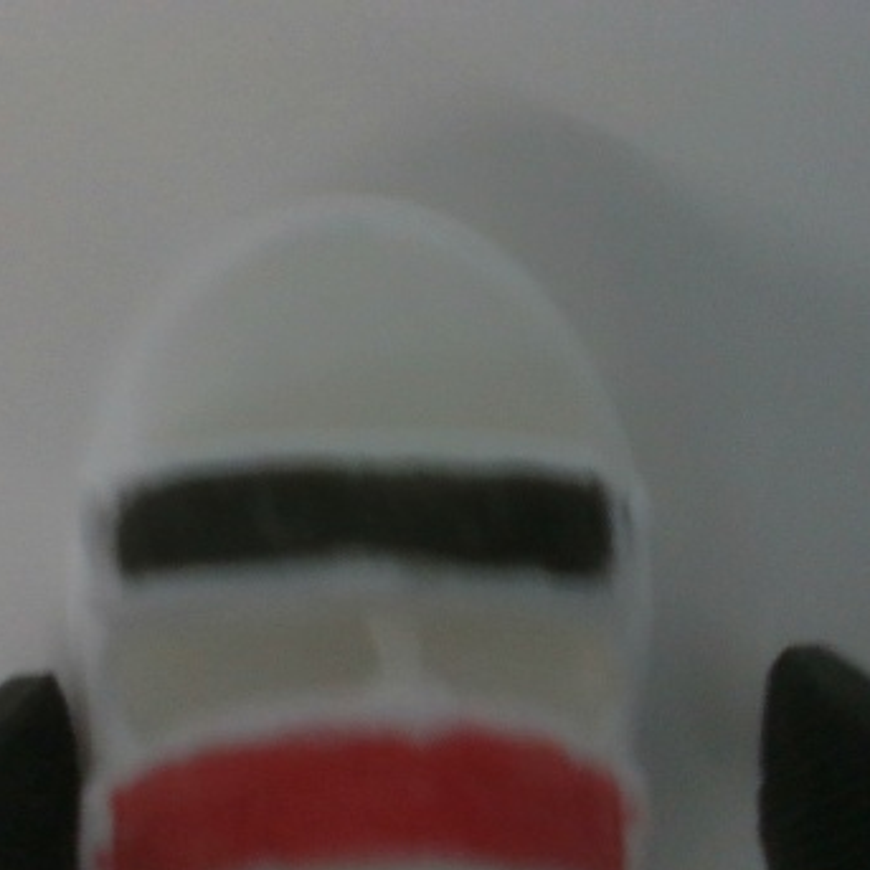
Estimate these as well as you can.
<question>How far apart sideways are the gripper tips and the shoe @ x=361, y=645, and in what direction?</question>
<answer>Left 0.006 m.</answer>
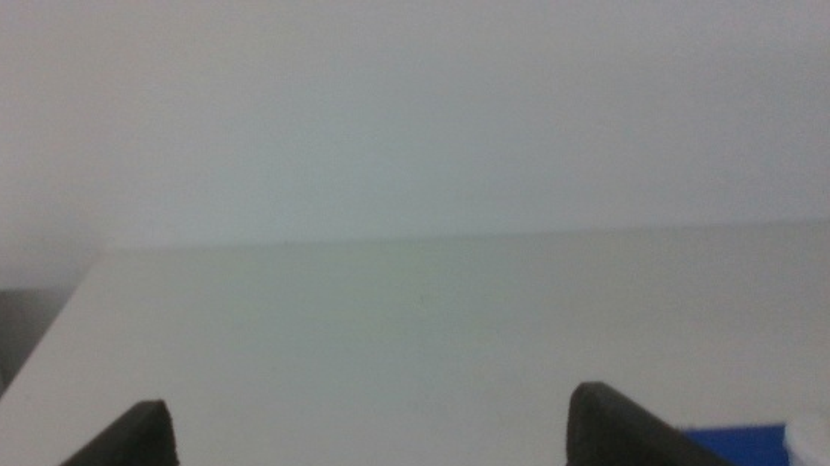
<question>How far apart sideways are the gripper tips and the shoe @ x=814, y=445, and in what direction?</question>
<answer>Right 0.249 m.</answer>
